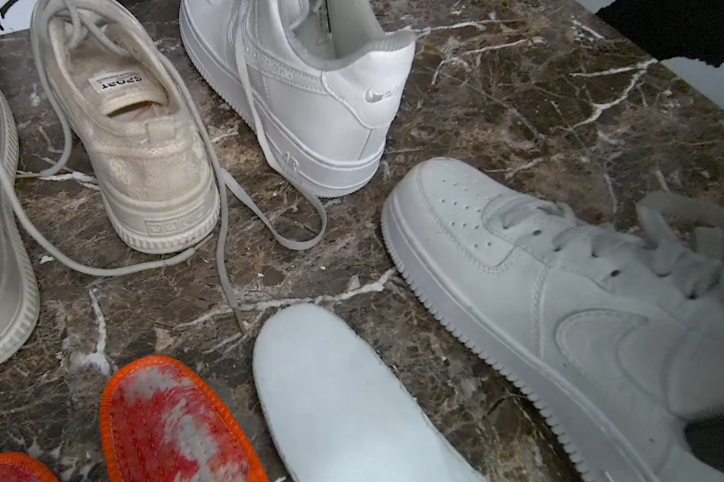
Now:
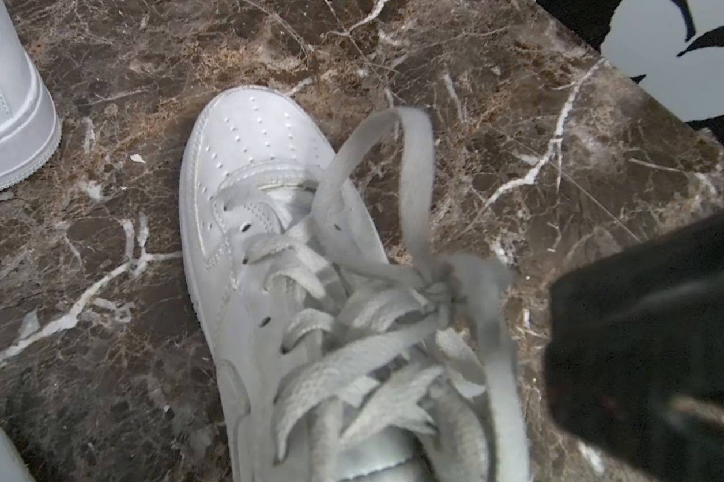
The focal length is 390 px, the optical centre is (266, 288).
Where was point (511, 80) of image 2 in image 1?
[720, 183]
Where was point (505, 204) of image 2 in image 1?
hidden
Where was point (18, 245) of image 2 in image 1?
[345, 232]
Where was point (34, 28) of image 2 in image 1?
hidden
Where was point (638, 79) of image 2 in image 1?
out of view
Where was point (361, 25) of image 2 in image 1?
[583, 124]
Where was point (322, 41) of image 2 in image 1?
[551, 132]
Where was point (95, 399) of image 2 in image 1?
[396, 339]
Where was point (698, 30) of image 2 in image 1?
out of view
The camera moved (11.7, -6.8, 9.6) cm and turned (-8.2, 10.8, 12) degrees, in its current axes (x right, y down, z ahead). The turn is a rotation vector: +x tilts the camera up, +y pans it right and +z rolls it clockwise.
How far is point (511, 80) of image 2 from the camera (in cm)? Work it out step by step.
Same point in image 1: (720, 183)
Lens distortion: small, but non-square pixels can throw off triangulation
Estimated depth ≈ 29.8 cm
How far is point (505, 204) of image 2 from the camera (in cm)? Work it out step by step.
Same point in image 1: hidden, so can't triangulate
Estimated depth ≈ 25.6 cm
